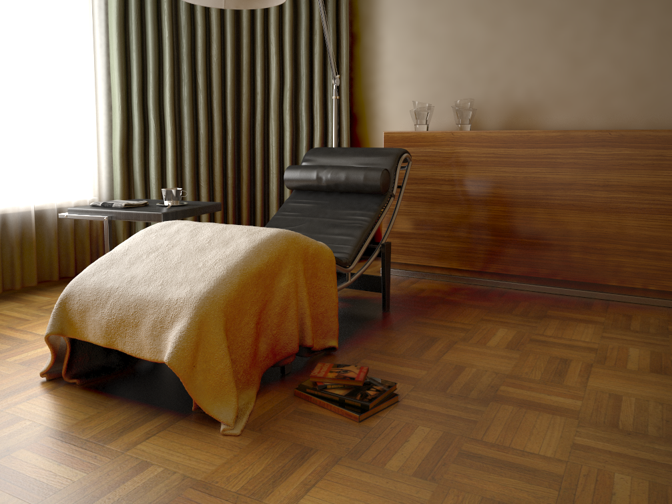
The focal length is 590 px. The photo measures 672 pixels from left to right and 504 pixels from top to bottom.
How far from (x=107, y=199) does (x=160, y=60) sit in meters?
0.92

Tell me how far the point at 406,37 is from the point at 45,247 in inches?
102

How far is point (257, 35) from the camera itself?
3702 millimetres

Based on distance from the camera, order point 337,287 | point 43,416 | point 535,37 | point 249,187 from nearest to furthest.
1. point 43,416
2. point 337,287
3. point 535,37
4. point 249,187

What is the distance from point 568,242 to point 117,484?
255cm

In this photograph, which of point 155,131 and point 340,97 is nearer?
point 155,131

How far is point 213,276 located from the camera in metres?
1.83

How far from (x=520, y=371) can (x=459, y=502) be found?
0.88 meters

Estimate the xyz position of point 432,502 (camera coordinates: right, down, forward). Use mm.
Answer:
(222, 573, 1411)

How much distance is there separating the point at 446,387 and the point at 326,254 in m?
0.67

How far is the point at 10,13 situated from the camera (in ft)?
9.69

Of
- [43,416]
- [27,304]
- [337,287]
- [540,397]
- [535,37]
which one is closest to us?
[43,416]

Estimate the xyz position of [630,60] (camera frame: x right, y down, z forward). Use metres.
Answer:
(1.68, -1.09, 3.28)

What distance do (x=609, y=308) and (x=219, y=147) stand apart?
8.00 feet

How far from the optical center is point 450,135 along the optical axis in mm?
3396

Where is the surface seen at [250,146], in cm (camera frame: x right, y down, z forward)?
(-57, -71, 391)

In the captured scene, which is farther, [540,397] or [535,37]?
[535,37]

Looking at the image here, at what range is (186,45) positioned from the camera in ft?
11.6

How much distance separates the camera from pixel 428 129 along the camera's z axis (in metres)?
3.62

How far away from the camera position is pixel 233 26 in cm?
363

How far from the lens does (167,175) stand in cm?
365

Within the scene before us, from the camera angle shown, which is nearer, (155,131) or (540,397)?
(540,397)

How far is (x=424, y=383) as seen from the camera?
2.08 metres
